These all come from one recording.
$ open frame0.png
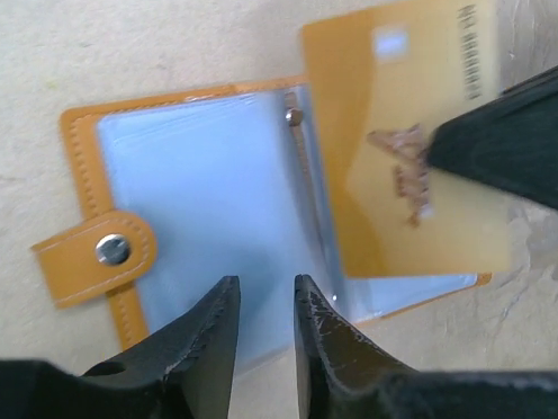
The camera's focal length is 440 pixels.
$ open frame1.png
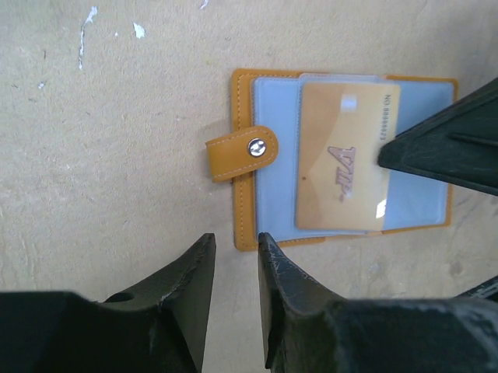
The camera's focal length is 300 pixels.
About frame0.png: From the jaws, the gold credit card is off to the right as seen in the photo.
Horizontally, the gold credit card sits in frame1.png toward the right.
